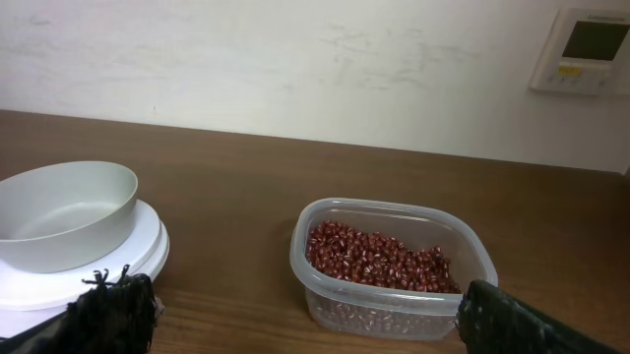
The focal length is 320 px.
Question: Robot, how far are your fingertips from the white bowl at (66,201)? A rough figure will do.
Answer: My estimate: 33 cm.

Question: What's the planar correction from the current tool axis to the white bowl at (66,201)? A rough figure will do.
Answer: Move the gripper 25 cm to the left and 8 cm down.

